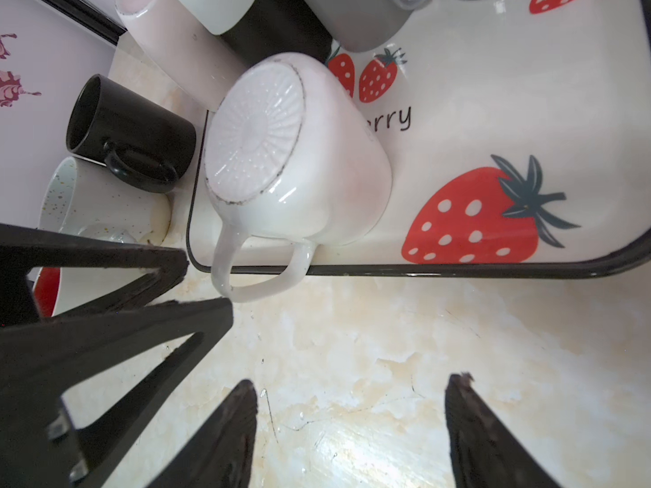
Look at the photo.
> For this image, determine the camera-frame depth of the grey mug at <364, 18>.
Its depth is about 21.4 cm.
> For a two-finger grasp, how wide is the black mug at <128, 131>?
Roughly 8.9 cm.
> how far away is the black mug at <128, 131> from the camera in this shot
The camera is 30.3 cm from the black mug at <128, 131>.
